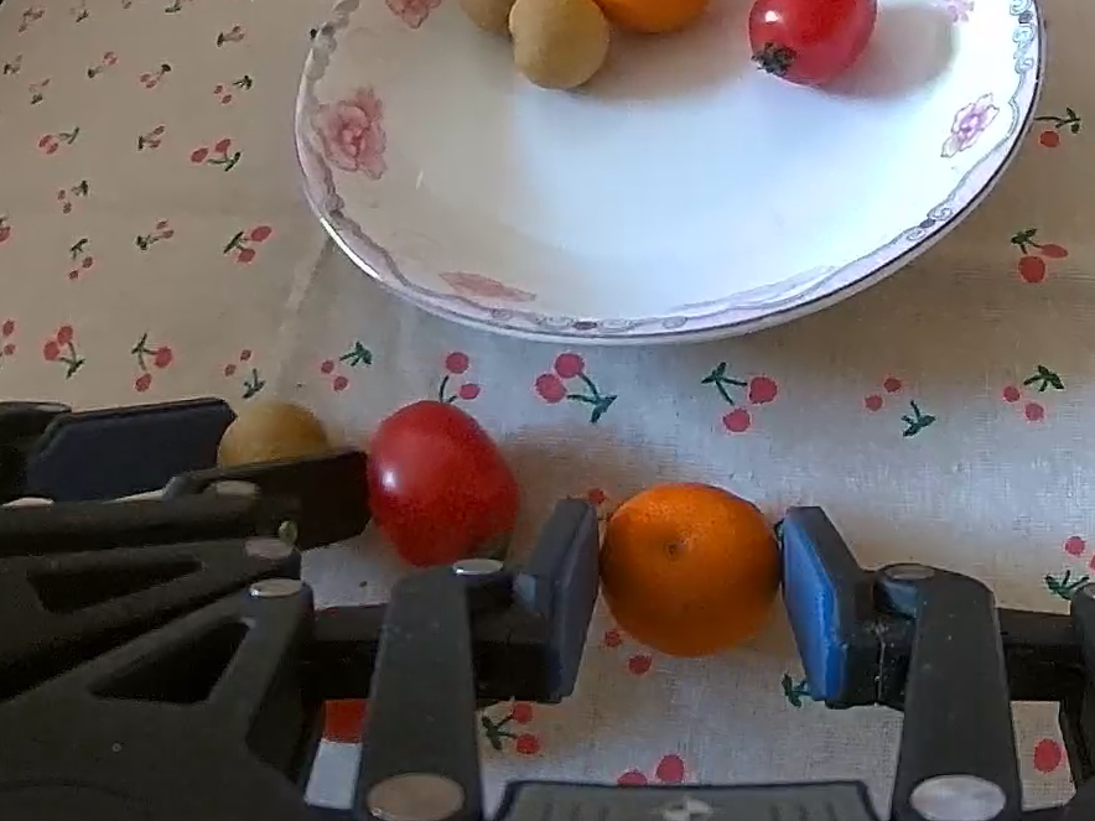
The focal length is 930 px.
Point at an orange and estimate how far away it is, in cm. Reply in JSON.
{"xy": [689, 570], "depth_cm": 13.2}
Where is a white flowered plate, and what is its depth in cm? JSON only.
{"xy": [380, 193], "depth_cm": 21.4}
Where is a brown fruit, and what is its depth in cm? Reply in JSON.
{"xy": [270, 429], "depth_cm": 18.1}
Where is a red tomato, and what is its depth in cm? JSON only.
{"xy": [441, 482], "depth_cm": 16.9}
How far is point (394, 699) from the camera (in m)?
0.070
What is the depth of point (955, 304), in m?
0.204
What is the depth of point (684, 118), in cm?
23.3
